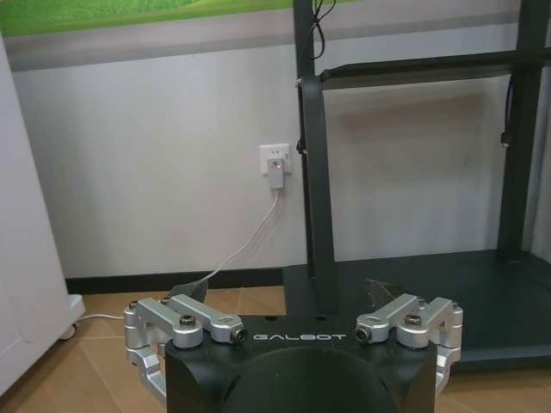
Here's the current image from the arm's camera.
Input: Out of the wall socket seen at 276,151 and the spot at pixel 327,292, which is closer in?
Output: Of the wall socket seen at 276,151 and the spot at pixel 327,292, the lower depth value goes to the spot at pixel 327,292.
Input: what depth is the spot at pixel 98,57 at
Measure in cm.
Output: Along the camera's viewing axis, the spot at pixel 98,57 is 91.0 centimeters out.
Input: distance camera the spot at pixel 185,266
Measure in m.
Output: In camera coordinates, the spot at pixel 185,266 has a depth of 1.064 meters.
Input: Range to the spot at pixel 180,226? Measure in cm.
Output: The spot at pixel 180,226 sits 103.1 centimeters from the camera.
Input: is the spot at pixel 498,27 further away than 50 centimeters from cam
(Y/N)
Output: Y
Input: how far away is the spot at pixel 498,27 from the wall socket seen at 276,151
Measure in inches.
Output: The straight-line distance between the wall socket seen at 276,151 and the spot at pixel 498,27 is 25.5 inches.
